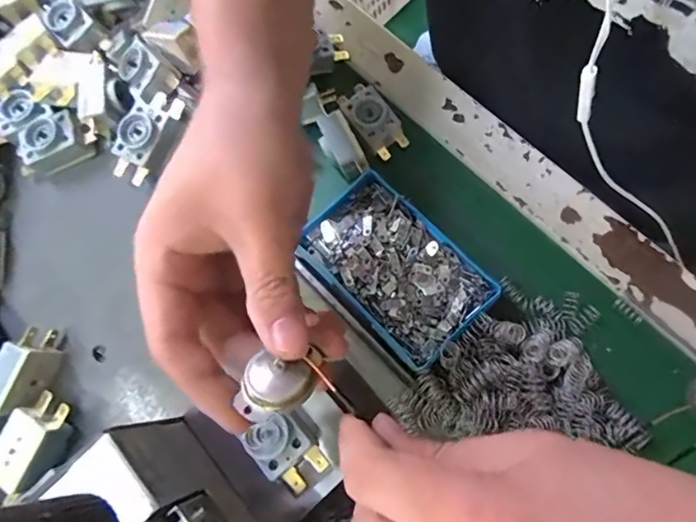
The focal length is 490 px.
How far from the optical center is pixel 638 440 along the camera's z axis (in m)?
0.251

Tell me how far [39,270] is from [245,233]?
0.212 m

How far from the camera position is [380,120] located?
32.5 cm

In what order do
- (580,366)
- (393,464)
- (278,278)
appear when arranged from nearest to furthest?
(393,464), (278,278), (580,366)

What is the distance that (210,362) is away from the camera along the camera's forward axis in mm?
191

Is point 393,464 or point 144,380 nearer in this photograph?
point 393,464

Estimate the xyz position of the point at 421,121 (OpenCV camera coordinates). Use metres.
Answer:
(0.054, -0.099, 0.342)

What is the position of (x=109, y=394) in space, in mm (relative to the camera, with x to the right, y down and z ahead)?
(-140, 80, 306)

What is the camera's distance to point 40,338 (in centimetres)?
30.6

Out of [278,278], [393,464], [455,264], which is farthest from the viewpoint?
[455,264]

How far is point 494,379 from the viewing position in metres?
0.251

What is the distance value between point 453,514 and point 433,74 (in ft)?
0.961

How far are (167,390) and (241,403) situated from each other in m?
0.131

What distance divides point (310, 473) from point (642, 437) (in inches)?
7.12

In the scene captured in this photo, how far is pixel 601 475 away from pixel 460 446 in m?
0.049

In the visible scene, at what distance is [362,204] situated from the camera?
31.4cm

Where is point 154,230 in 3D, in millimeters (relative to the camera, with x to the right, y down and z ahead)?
(-72, -11, 194)

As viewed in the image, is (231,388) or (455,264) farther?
(455,264)

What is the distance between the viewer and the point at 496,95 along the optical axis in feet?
1.117

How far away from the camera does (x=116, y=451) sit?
0.212 meters

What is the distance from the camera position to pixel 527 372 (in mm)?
259

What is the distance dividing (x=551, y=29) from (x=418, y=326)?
0.186 meters

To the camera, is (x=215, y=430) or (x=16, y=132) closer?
(x=215, y=430)
